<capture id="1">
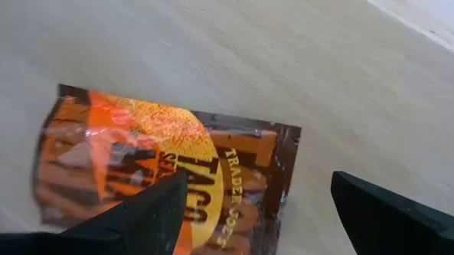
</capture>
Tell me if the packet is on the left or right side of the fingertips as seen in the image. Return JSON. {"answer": "left"}
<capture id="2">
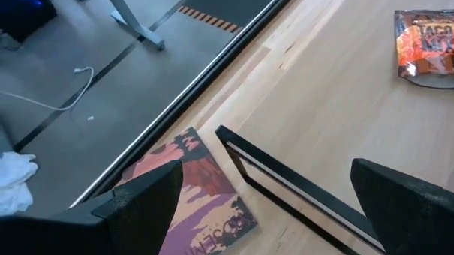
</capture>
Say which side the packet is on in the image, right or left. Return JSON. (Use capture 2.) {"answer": "right"}
